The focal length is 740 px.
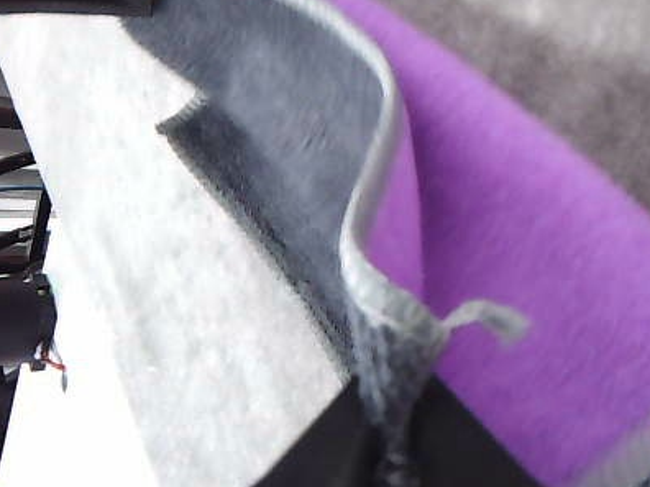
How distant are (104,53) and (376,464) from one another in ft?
1.384

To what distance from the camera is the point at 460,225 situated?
179 mm

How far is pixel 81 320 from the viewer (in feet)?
1.668

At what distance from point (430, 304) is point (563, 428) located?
0.045 m

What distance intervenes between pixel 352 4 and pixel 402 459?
0.541 feet

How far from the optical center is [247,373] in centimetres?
31.1

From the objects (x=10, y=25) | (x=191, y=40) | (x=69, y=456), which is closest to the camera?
(x=191, y=40)

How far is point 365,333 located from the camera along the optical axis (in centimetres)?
10.1

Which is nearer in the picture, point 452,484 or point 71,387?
point 452,484

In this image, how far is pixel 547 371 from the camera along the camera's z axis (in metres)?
0.156

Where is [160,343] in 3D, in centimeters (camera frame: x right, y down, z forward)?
(-8.3, 5.1, 39.0)

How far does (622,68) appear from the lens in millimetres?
159

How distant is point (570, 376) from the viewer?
0.498ft

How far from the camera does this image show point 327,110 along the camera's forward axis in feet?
0.742

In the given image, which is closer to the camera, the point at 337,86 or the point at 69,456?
the point at 337,86

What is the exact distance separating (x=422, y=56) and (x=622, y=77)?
0.059m

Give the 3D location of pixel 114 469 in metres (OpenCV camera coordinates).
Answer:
(-0.120, 0.130, 0.447)

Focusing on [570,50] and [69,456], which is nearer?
[570,50]

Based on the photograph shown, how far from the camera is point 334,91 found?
0.219 metres

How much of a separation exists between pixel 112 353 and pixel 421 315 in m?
0.384

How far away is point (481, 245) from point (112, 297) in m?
0.326

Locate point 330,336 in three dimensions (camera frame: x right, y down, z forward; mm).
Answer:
(2, 32, 253)

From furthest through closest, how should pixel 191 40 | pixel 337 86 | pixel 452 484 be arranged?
pixel 191 40, pixel 337 86, pixel 452 484
